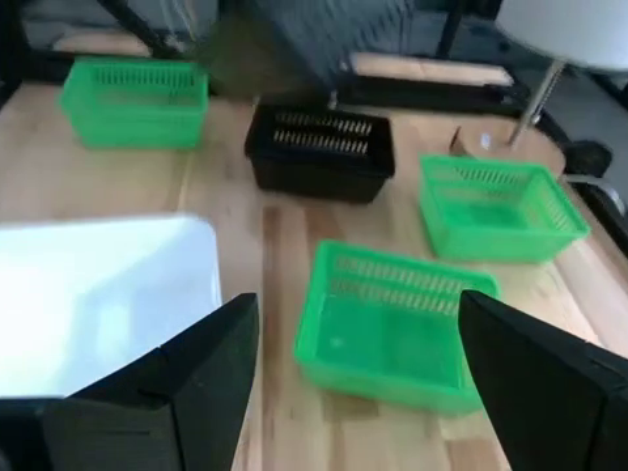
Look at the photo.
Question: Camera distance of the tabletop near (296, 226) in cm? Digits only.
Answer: 43.7

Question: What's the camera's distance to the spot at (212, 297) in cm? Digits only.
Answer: 27.9

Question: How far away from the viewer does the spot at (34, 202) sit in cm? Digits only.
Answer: 41.9

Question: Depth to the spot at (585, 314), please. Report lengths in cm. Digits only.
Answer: 40.0

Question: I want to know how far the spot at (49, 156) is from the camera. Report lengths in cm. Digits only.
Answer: 46.9

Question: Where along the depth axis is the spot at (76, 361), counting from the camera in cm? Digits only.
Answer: 30.8

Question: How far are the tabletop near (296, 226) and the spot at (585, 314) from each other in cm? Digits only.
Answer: 29.6

